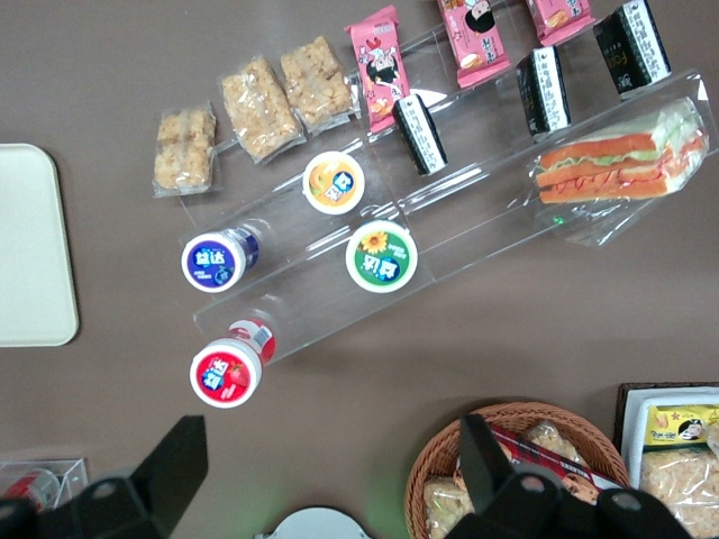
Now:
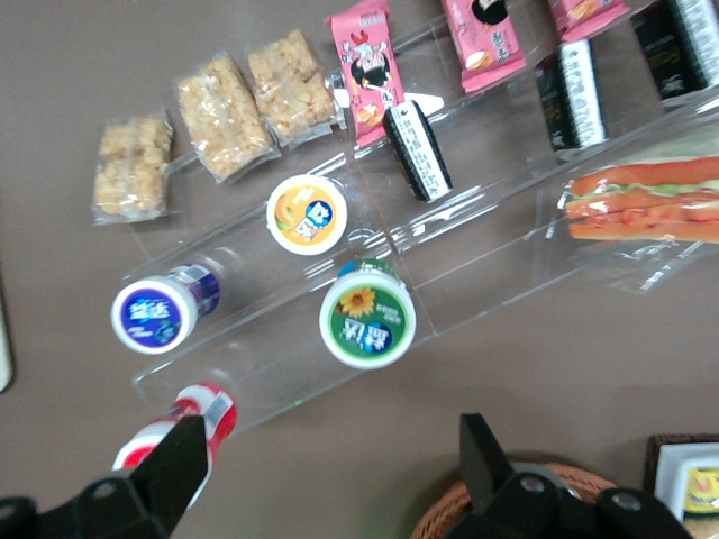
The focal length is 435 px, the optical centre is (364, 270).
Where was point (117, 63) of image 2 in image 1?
[170, 64]
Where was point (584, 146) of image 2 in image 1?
[552, 130]
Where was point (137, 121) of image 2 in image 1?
[188, 112]
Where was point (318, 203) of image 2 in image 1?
[342, 173]
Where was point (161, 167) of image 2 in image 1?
[207, 150]
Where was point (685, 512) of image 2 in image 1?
[646, 446]
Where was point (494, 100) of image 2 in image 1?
[485, 94]
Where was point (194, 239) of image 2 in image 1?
[236, 209]
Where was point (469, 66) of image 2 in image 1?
[463, 66]
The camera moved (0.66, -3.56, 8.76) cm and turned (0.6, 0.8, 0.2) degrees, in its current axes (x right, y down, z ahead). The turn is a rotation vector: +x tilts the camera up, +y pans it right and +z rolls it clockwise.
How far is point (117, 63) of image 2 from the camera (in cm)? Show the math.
Match in image 1: (170, 64)
Lens distortion: small
Without the rotation = (170, 64) rotated by (-0.6, -0.8, -0.2) degrees = (163, 69)
Disparity in x = 163 - 117 = 46 px
Pixels from centre = 163 - 364 = -201 px
Depth = (focal length · move right - pixels from centre · move ahead) / disparity = (435 · 0.66 - (-201) · 8.76) / 46 = (287.1 - (-1760.76)) / 46 = 2047.86 / 46 = 44.5 cm
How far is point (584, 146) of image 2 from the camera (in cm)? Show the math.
Match in image 1: (552, 130)
Lens distortion: small
Without the rotation = (552, 130) rotated by (-0.6, -0.8, -0.2) degrees = (544, 135)
Disparity in x = 544 - 584 = -40 px
Pixels from centre = 544 - 364 = 180 px
Depth = (focal length · move right - pixels from centre · move ahead) / disparity = (435 · 0.66 - 180 · 8.76) / (-40) = (287.1 - 1576.8) / (-40) = -1289.7 / (-40) = 32.2 cm
